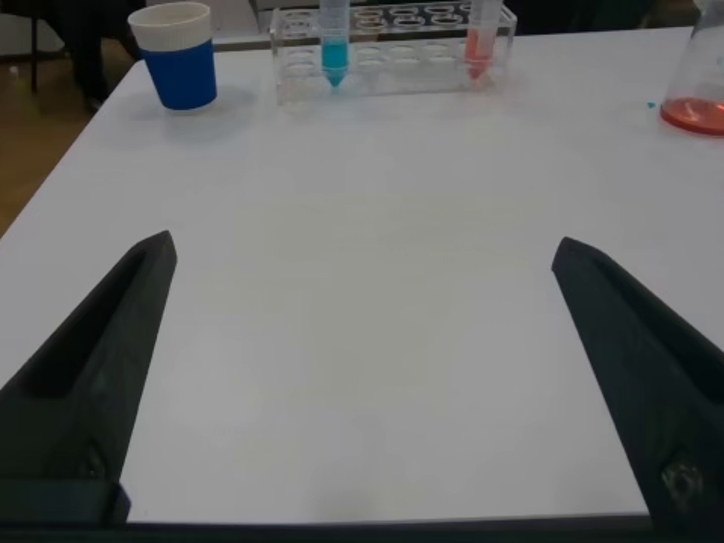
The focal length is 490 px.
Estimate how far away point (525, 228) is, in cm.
34.5
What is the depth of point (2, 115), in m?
2.242
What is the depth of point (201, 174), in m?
0.420
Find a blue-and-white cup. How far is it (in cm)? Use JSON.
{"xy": [171, 27], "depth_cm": 43.4}
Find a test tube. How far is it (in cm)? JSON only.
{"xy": [335, 55], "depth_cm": 48.6}
